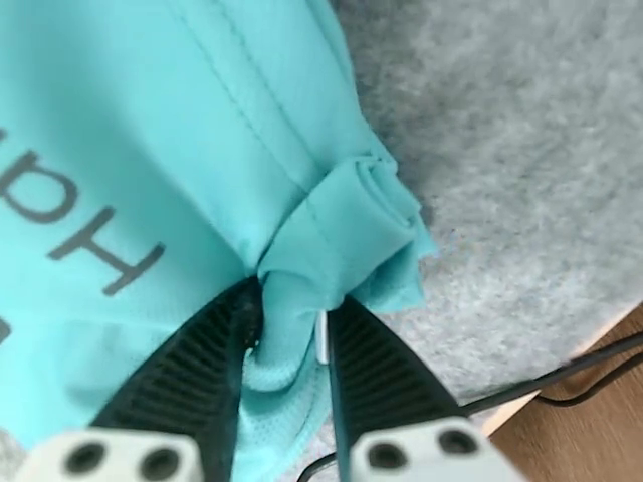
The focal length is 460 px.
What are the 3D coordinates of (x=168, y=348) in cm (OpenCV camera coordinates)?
(-3.2, 2.5, 9.9)

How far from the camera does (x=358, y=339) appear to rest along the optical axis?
4.13 inches

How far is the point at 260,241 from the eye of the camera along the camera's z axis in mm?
125

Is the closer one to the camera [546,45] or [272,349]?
[546,45]

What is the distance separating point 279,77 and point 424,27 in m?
0.03

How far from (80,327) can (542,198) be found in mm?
139

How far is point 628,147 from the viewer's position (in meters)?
0.11

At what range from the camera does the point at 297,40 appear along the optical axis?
10.4 cm

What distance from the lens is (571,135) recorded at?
0.11 m

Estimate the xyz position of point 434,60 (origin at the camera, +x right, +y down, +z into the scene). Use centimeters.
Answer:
(2.7, -3.9, 10.3)

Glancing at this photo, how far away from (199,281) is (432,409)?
0.247 ft

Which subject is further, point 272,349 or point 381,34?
point 272,349

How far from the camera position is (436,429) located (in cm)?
7.8

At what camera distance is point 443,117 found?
0.361ft

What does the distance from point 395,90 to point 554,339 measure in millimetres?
96

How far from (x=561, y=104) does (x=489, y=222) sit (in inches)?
1.33

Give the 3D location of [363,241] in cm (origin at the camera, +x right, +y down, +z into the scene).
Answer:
(1.2, 0.2, 11.6)

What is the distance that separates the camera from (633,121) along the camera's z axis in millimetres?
106

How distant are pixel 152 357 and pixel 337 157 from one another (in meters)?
0.06

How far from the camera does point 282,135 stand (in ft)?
0.38
